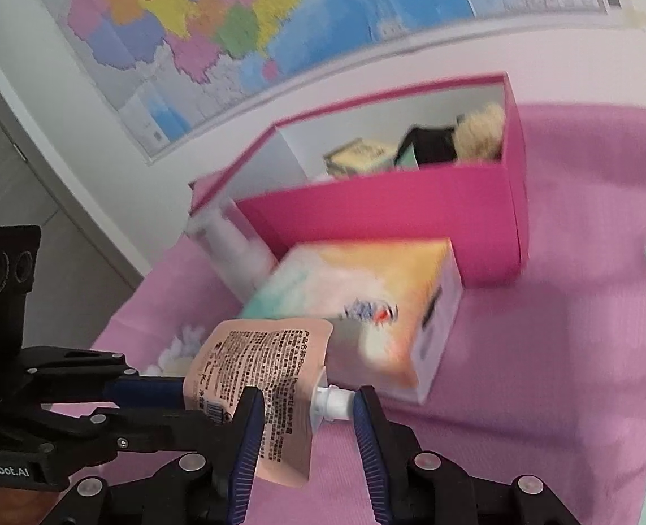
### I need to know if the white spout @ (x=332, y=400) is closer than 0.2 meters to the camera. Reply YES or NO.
YES

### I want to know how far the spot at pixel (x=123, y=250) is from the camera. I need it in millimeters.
1368

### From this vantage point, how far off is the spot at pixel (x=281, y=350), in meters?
0.14

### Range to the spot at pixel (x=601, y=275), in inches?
7

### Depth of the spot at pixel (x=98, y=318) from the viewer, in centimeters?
126

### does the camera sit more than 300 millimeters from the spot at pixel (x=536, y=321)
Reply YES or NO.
NO

